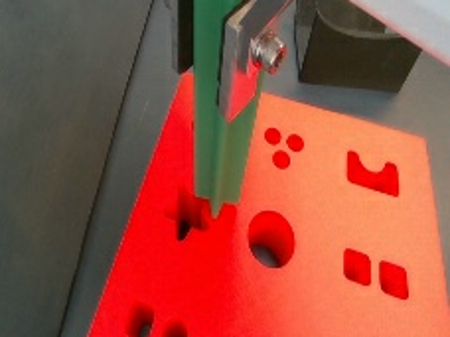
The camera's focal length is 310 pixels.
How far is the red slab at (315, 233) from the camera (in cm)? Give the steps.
Physical span ≈ 23.6 cm
Edge pixels: (127, 233), (437, 233)
Apparent span = 437 − 127 = 310 px
Distance from the camera = focal length × physical span ÷ apparent span = 310 × 23.6 ÷ 310 = 23.6 cm
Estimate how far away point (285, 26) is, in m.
0.430
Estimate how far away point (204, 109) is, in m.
0.164
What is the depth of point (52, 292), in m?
0.250
